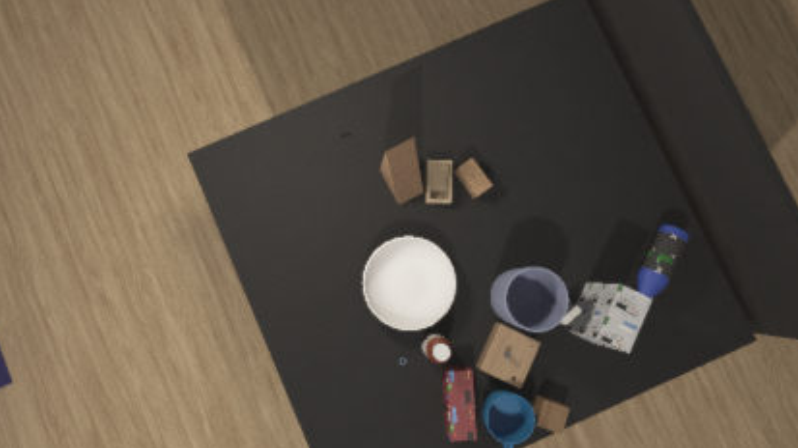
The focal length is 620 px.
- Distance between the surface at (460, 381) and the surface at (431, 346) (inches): 3.6
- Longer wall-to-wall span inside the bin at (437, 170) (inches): 2.9
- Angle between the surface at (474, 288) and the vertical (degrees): 90
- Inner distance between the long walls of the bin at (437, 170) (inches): 1.5
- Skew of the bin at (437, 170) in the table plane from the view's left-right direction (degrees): 88
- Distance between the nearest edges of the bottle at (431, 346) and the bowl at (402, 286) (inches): 0.8
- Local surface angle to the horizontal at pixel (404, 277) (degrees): 0
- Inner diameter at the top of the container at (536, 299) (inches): 4.3
